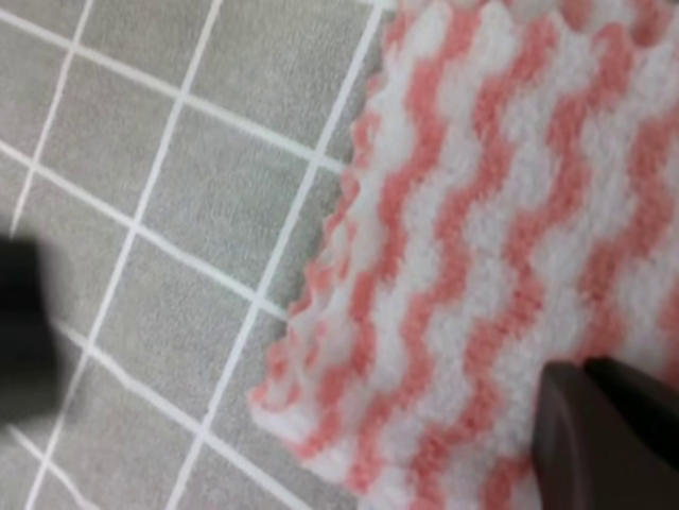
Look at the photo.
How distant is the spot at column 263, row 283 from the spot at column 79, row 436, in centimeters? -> About 7.9 centimeters.
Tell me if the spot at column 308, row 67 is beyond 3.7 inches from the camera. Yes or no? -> yes
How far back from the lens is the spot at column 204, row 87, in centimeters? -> Looks like 17.6 centimeters.
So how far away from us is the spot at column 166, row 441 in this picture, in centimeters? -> 17.8 centimeters or so.
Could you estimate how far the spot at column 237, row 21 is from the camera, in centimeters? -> The depth is 17.2 centimeters.
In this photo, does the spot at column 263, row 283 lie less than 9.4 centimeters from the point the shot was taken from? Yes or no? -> no
